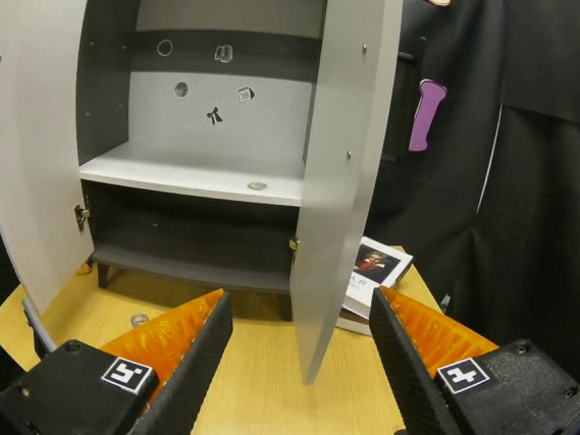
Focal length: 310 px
(1) Let me know the depth of pixel (437, 352). (in inches)
Solution: 3.6
(2) Which is the closer of the two, pixel (375, 318) or pixel (427, 170)?
Solution: pixel (375, 318)
(3) Report the depth value at pixel (431, 126). (in inches)
Solution: 39.3
(4) the depth at pixel (243, 186)? (in inches)
Solution: 20.1
(5) Give me the depth of pixel (202, 149). (in inches)
Solution: 27.0
(6) Need depth of pixel (210, 105) from the camera. (in inches)
Solution: 25.0
(7) Kindly provide the distance between pixel (427, 170) and pixel (437, 352). (in inches)
Solution: 44.3
